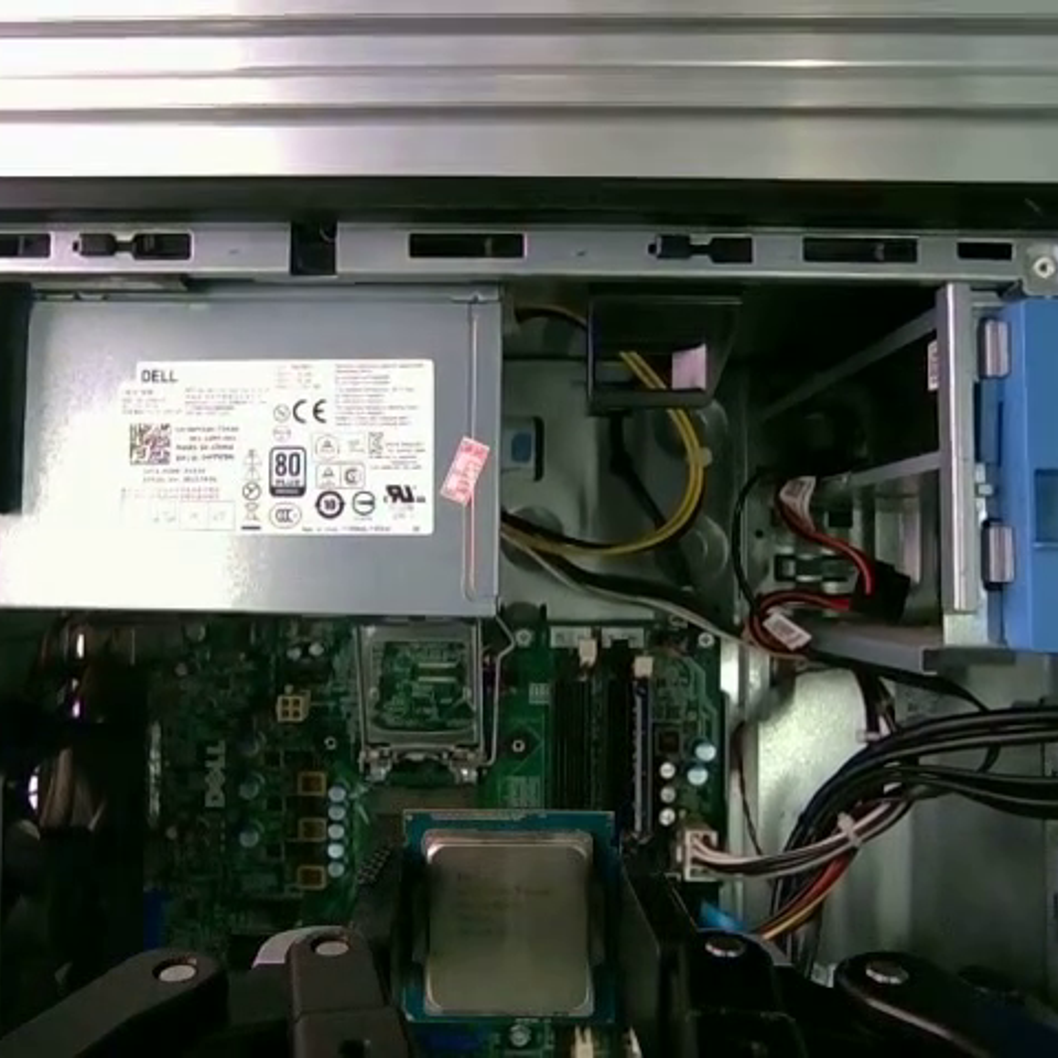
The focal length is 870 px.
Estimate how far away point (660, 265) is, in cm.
20.3
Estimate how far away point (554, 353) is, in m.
0.356
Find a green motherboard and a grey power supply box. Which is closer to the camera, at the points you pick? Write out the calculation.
Green motherboard: pixel (300, 732), depth ~ 34.8 cm
Grey power supply box: pixel (263, 450), depth ~ 21.1 cm
Depths: 21.1 < 34.8
Closer: grey power supply box
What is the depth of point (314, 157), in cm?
21.4
